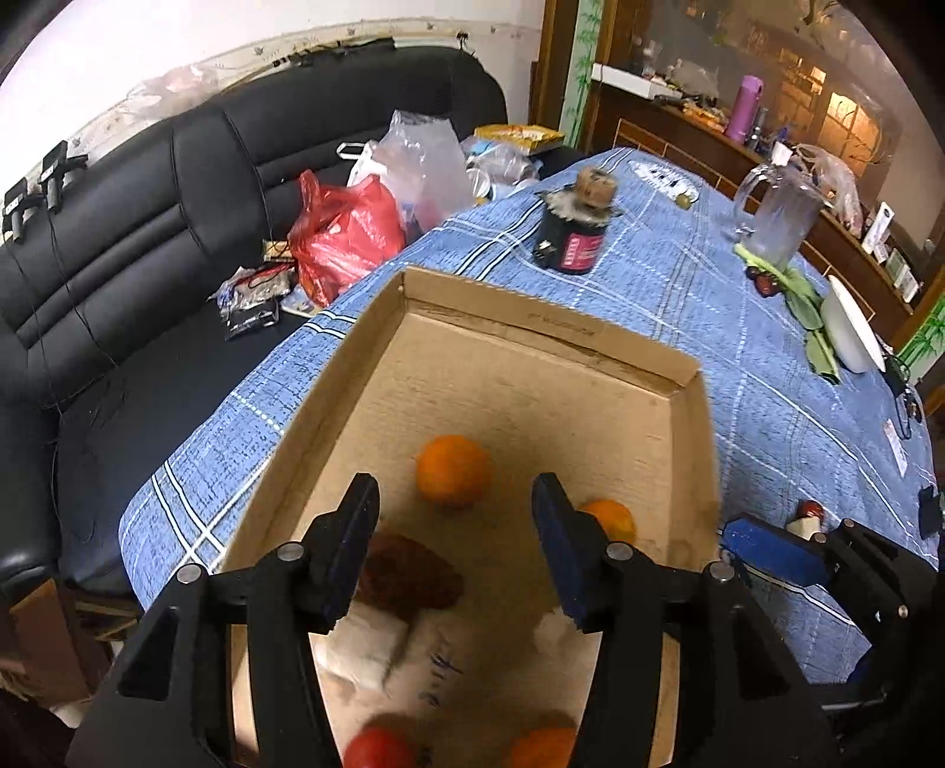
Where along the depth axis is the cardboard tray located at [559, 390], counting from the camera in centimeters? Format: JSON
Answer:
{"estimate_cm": 21.4}
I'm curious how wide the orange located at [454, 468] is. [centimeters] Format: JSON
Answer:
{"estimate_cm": 3.3}
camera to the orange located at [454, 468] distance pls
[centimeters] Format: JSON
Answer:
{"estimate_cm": 15.4}
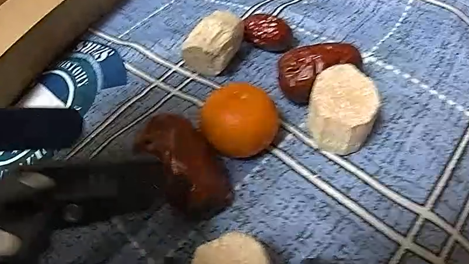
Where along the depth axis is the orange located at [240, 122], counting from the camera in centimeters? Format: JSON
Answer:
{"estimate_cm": 14.4}
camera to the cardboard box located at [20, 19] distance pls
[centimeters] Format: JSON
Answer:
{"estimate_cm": 28.1}
